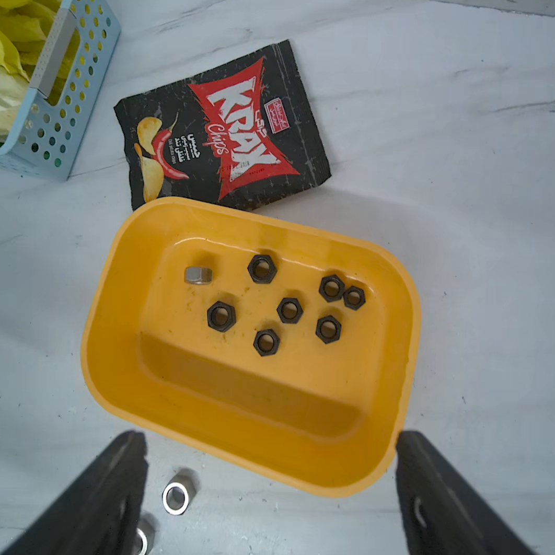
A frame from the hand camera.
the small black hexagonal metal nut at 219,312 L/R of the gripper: Left.
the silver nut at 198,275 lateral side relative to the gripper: Left.
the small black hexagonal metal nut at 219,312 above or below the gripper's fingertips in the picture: Above.
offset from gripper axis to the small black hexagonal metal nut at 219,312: 0.051 metres left / 0.106 metres down.
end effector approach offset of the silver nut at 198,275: 0.209 metres.
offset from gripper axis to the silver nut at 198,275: 0.068 metres left / 0.071 metres down.
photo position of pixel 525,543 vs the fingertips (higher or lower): Lower.
